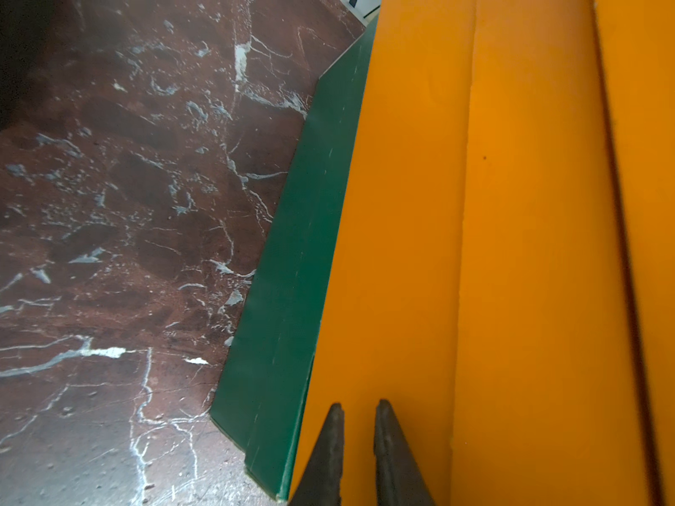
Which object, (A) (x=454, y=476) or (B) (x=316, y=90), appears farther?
(B) (x=316, y=90)

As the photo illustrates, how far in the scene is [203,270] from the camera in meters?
0.230

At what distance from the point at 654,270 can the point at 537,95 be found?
0.200ft

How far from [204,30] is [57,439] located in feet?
0.953

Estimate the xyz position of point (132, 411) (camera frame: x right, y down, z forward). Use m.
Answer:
(-0.131, 0.096, 0.194)

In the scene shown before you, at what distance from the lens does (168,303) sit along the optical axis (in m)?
0.213

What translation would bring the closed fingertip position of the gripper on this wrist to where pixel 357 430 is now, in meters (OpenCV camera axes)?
(-0.001, 0.008, 0.004)

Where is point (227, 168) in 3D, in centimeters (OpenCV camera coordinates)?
(-9.3, -6.8, 25.0)

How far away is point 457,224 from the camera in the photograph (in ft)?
0.317

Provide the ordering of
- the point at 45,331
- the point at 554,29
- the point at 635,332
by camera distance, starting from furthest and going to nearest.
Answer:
1. the point at 45,331
2. the point at 554,29
3. the point at 635,332

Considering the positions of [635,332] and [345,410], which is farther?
[345,410]

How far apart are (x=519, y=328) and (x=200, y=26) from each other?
0.312 metres

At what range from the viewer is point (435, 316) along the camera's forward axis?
93mm

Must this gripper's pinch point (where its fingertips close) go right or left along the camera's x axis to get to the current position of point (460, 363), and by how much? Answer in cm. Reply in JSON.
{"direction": "right", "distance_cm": 2.9}

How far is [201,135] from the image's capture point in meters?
0.240

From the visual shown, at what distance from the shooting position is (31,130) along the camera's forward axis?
7.12 inches

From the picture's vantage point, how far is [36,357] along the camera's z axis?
6.77 inches

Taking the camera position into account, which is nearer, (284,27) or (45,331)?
(45,331)

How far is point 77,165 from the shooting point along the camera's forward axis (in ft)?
0.629

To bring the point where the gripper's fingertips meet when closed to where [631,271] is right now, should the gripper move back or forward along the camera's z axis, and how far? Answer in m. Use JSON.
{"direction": "back", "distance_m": 0.034}

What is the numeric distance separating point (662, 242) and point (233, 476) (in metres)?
0.279

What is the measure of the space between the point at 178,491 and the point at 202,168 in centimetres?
21.9

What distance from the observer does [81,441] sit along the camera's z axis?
179 millimetres

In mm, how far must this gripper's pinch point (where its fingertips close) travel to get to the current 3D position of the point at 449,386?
31

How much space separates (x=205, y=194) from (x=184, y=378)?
131 mm

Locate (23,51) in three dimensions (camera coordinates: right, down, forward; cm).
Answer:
(-18.5, -11.2, 18.3)

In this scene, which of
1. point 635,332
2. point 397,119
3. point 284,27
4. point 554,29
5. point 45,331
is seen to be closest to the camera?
point 635,332
